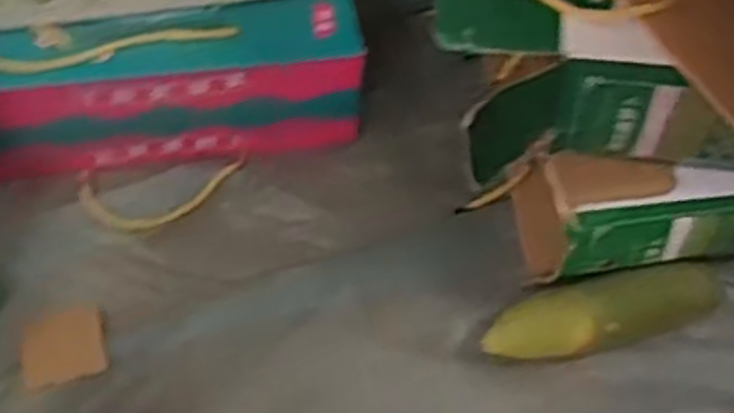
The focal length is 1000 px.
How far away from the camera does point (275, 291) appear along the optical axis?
82.4 cm

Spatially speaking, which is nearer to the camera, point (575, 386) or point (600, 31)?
point (600, 31)

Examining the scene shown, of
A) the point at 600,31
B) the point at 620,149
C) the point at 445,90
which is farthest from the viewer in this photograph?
the point at 445,90

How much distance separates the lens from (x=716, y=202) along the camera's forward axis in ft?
2.620

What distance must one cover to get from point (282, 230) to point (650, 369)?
0.346 m

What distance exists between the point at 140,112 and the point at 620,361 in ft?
1.491

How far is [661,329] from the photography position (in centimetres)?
83.7

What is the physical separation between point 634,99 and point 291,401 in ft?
1.172

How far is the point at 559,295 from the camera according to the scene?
32.62 inches

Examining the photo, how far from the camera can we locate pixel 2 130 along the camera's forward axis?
802 millimetres

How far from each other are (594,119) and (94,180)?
453 mm

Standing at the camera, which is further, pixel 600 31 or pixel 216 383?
pixel 216 383

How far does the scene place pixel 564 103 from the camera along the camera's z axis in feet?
2.256

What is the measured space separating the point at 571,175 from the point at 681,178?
0.309 ft

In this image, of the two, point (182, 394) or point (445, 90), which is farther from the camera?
point (445, 90)

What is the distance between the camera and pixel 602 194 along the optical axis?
792 mm

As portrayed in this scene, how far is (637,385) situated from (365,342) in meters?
0.237

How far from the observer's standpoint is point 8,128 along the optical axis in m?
0.800

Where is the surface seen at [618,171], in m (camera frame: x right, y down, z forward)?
(0.200, -0.028, 0.795)

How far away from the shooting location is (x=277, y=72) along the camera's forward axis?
81.9 centimetres

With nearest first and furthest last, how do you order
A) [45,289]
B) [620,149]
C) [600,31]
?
[600,31], [620,149], [45,289]

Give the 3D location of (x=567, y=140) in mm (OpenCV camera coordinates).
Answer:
(150, -49, 744)

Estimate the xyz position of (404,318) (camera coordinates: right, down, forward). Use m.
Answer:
(0.032, 0.094, 0.839)
